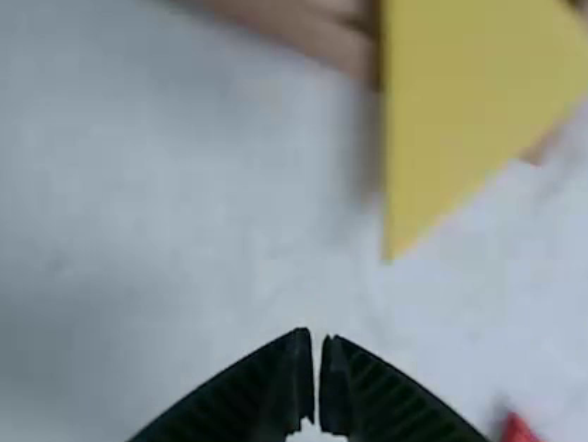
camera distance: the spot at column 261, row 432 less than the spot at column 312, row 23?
Yes
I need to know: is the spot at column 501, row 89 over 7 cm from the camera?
Yes
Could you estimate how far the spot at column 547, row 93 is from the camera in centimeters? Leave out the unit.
14.5
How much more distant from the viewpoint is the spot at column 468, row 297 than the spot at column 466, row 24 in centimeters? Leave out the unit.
3.3
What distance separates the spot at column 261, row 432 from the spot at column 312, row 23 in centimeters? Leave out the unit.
10.0
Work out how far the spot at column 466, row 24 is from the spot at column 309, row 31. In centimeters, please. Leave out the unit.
3.8
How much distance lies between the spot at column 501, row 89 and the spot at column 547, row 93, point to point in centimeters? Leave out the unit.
1.1
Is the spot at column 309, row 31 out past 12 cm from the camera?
Yes
